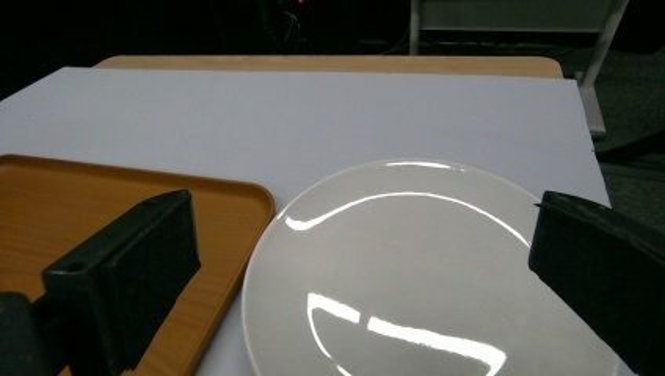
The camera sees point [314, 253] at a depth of 23.4 cm.
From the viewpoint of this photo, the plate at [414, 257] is 22.3 cm away.
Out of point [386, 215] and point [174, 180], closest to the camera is point [386, 215].
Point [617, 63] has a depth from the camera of 160.7 cm.
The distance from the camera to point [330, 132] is 35.0 cm.
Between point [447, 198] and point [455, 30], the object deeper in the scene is point [455, 30].
